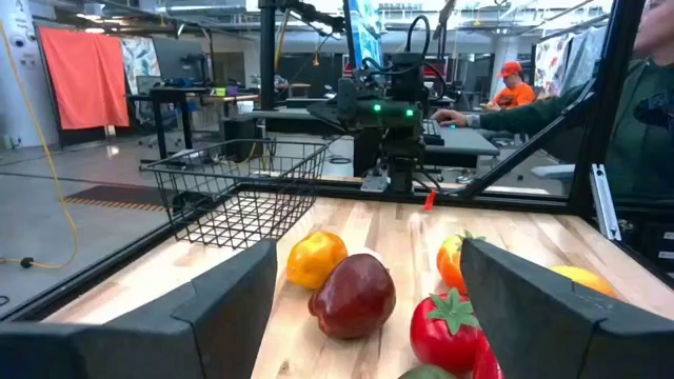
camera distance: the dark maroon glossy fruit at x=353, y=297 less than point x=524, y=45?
yes
